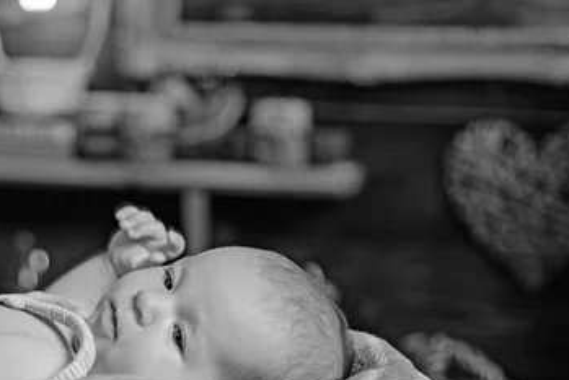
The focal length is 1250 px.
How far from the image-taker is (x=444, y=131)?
10.7ft

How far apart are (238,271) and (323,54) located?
1.92 meters

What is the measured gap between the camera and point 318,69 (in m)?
3.25

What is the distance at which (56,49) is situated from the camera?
336 centimetres

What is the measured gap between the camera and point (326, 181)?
9.72 feet

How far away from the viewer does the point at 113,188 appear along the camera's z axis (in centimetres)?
307

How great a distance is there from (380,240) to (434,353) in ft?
1.63

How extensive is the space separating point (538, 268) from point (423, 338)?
0.34 meters

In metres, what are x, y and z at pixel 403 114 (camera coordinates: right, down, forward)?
(0.31, -0.19, 3.27)

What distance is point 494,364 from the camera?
326 cm

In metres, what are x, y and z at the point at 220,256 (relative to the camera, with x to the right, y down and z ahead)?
(-0.07, 0.08, 1.42)

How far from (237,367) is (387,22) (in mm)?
2010

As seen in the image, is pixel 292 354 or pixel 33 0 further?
pixel 33 0

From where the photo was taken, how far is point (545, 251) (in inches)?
126

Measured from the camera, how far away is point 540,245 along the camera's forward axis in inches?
126

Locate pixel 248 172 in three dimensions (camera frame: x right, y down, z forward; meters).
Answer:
(-0.09, -0.04, 2.98)

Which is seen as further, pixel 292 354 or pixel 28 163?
pixel 28 163

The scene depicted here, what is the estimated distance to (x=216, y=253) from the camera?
1.43m

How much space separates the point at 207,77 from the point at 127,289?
1.90 m

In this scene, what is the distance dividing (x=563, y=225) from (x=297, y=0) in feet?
2.90

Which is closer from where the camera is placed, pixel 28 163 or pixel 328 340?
pixel 328 340
